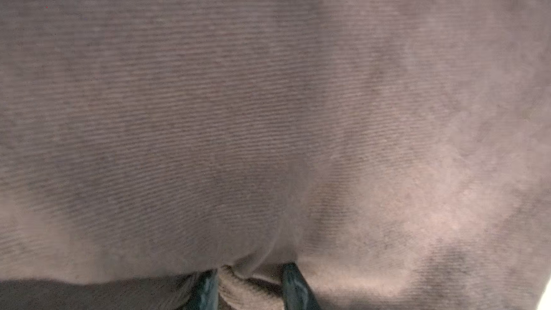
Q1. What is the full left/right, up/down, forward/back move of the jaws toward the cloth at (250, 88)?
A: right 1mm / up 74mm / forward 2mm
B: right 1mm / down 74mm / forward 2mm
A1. A

